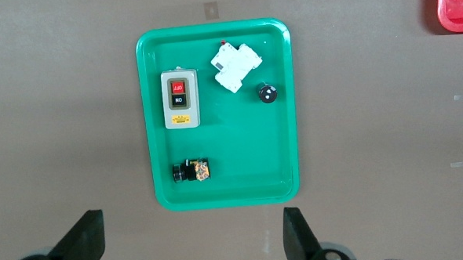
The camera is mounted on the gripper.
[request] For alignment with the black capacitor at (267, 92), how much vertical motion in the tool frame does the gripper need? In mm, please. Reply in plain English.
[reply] Offset is 44 millimetres up.
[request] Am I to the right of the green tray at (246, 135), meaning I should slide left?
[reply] no
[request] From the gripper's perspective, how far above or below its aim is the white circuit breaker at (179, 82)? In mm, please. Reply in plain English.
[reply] Roughly 60 millimetres up.
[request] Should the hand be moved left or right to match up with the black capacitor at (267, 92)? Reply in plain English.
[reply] Should be right.
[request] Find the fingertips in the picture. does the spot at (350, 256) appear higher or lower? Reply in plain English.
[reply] The spot at (350, 256) is lower in the picture.
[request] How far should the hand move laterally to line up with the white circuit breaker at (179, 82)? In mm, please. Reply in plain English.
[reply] 48 millimetres to the left or so.
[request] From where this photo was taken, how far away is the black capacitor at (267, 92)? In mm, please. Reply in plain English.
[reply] Its depth is about 501 millimetres.
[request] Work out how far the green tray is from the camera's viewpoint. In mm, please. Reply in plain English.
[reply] Estimated at 565 millimetres.
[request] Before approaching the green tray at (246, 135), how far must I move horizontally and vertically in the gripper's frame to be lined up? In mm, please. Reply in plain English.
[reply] Shift 68 millimetres to the right and 40 millimetres down.
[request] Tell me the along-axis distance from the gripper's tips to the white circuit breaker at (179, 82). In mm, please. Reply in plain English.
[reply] Something like 345 millimetres.
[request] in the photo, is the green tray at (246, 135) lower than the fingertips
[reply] No.
